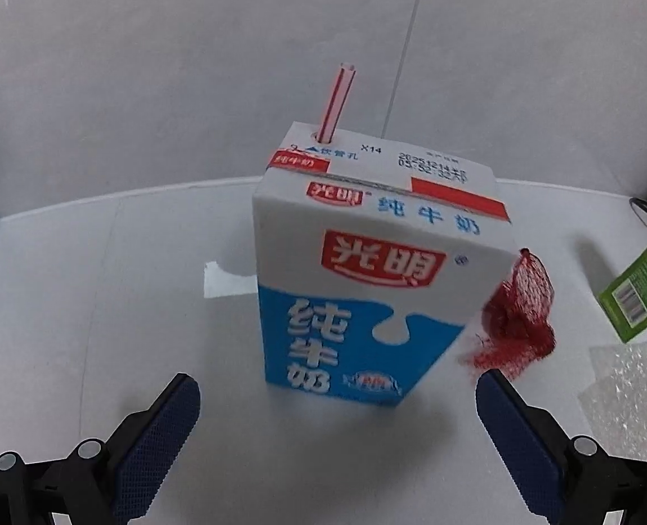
What's the difference between how far point x=71, y=381 is and how far point x=465, y=232 is from the camera? Give it in cm. -> around 6.2 cm
At what distance from the camera does point x=370, y=112 appear? Give it in cm. -> around 22.1 cm
Give the depth of point x=386, y=44 relative to the camera. Give it in cm. -> around 18.2 cm
